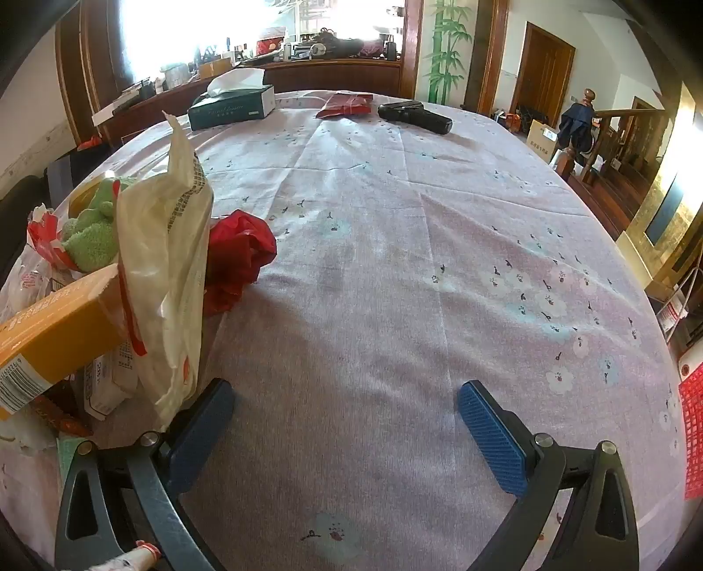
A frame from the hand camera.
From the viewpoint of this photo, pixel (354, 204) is 19 centimeters away.
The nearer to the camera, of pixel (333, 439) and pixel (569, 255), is pixel (333, 439).
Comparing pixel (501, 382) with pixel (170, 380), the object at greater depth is pixel (501, 382).
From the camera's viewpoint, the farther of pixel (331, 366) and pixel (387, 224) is pixel (387, 224).
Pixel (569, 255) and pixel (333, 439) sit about 22 centimeters from each other.
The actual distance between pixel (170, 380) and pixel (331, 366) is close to 7 centimeters.
